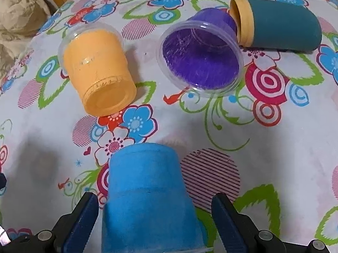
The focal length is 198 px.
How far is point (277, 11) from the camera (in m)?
0.144
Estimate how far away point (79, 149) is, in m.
0.200
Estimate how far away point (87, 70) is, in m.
0.162
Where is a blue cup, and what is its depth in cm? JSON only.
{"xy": [148, 201], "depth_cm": 10.4}
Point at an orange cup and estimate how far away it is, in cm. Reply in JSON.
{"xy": [98, 76], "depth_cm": 15.9}
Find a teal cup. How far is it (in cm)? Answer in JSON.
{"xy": [278, 22], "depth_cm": 14.6}
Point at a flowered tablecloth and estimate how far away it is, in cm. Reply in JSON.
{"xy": [284, 150], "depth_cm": 14.8}
